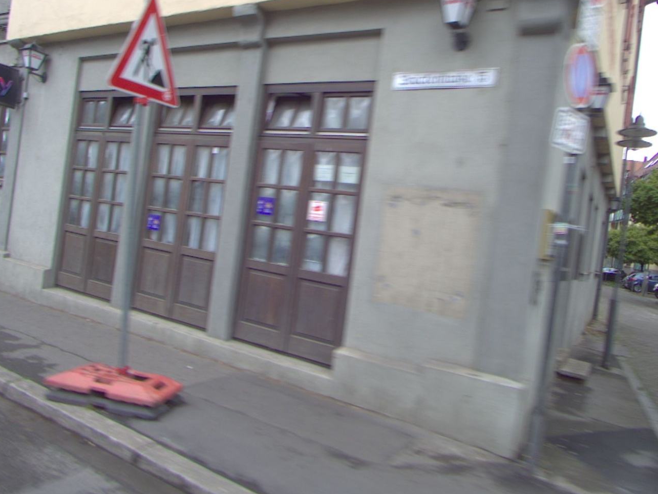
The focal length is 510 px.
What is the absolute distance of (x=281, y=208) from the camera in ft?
16.9

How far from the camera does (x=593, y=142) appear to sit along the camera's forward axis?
739cm

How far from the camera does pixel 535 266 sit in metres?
3.85

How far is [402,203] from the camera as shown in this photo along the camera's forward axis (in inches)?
170

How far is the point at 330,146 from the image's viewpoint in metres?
4.78

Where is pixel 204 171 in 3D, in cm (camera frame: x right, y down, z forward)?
(-141, -82, 580)

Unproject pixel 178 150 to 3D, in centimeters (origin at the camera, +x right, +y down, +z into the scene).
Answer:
(-175, -108, 599)

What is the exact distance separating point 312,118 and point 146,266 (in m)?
2.71

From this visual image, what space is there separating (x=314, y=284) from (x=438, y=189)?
1478mm

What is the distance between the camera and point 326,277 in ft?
15.5

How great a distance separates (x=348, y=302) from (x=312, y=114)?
5.88ft

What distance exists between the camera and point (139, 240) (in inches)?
243

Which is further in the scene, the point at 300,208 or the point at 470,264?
the point at 300,208

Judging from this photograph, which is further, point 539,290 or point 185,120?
point 185,120

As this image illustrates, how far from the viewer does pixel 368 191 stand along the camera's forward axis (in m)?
4.50

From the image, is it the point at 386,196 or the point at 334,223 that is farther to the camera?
the point at 334,223

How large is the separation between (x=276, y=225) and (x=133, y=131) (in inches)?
96.5

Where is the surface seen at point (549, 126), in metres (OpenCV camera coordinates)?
(1.67, -0.88, 3.73)

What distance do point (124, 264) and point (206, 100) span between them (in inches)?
83.8

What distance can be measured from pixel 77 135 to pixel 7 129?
6.18 ft

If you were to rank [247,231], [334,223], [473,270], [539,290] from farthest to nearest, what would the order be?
1. [247,231]
2. [334,223]
3. [539,290]
4. [473,270]

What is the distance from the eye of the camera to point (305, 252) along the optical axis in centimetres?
498

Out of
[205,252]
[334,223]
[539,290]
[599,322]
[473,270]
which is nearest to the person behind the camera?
[473,270]
